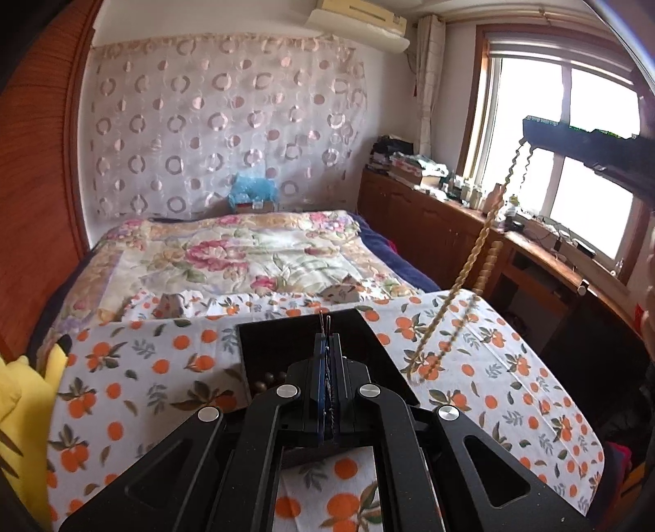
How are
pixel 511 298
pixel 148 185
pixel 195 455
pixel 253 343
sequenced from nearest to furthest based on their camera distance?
1. pixel 195 455
2. pixel 253 343
3. pixel 511 298
4. pixel 148 185

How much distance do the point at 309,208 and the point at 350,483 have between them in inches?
82.81

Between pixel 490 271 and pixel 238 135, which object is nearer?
pixel 490 271

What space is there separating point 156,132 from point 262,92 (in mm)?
834

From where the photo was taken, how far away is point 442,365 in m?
0.28

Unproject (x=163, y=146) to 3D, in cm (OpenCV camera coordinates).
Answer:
(-118.9, -96.3, 135.9)

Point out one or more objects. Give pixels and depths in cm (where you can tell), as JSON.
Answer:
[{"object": "twisted gold chain necklace", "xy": [470, 266]}, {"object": "floral quilt", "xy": [229, 254], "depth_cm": 97.7}, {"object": "orange-print cloth", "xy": [491, 368], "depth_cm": 28.2}, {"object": "black jewelry box", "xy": [286, 339], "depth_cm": 24.3}, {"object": "window", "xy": [531, 92]}]

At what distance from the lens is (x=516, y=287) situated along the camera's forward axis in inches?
49.66

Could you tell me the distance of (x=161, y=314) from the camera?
0.57 m

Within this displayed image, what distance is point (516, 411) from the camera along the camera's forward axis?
21.9 centimetres

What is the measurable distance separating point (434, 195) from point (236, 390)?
65.40 inches

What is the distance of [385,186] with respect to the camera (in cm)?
189.1

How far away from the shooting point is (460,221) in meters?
1.31

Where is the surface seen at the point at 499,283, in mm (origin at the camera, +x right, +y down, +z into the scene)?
(944, 26, 1149)

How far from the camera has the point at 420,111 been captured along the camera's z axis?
5.442 feet

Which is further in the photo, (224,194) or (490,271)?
(224,194)

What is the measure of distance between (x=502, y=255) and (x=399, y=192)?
3.070 feet

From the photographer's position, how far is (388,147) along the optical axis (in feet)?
6.06
